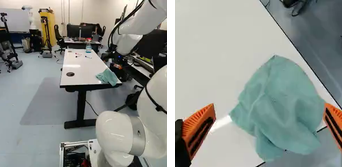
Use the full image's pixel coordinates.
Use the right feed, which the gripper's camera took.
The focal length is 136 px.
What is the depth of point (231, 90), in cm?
36.8
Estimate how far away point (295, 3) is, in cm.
139.4
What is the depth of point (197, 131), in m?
0.138
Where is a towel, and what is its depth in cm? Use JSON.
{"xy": [279, 104], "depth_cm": 27.5}
